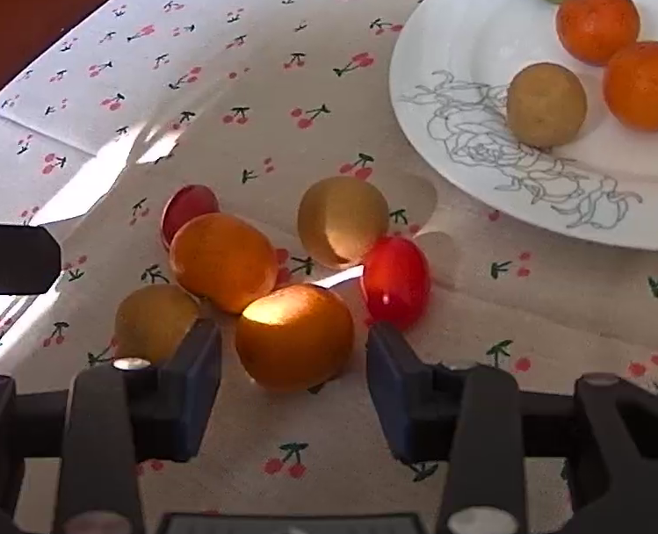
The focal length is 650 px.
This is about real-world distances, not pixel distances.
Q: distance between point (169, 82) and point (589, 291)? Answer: about 0.229 meters
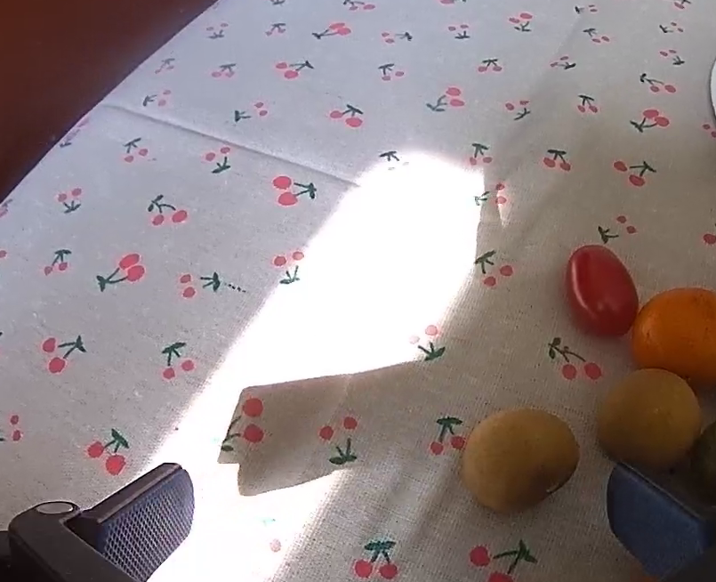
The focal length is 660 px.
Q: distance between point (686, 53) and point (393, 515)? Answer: about 0.262 meters
